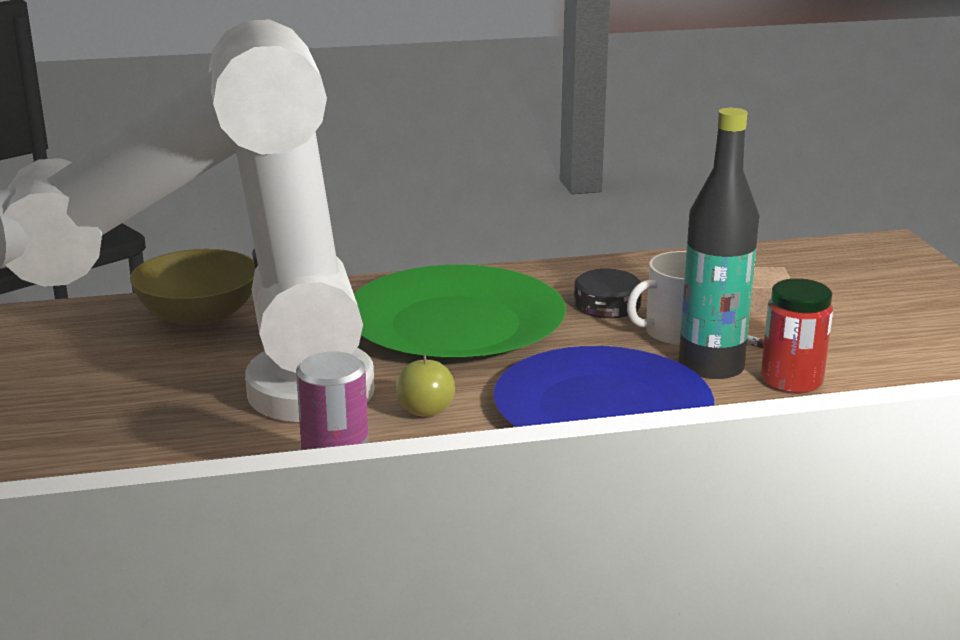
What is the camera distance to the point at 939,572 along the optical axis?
3.271 ft

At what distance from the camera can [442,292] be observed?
1674mm

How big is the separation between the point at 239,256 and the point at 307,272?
0.350 m

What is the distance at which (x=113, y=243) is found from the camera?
244.6cm

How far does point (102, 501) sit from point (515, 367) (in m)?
0.705

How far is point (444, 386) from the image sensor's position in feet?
4.493

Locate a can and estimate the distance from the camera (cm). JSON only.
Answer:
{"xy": [332, 400], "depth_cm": 121.8}

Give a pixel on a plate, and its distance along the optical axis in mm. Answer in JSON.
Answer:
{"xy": [458, 310], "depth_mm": 1630}

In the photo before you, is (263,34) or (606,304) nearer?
(263,34)

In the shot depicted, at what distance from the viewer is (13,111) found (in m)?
2.624

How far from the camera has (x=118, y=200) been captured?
1.343 m

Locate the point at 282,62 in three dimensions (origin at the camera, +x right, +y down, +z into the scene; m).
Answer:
(-0.186, -0.243, 1.223)

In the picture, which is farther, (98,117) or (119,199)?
(98,117)

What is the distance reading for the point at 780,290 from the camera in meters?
1.416

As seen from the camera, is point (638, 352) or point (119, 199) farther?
point (638, 352)

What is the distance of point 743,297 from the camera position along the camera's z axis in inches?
56.61

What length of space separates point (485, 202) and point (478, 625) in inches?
122.23

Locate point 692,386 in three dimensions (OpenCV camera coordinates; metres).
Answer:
(0.234, 0.073, 1.429)

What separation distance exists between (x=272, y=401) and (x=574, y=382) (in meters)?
0.336
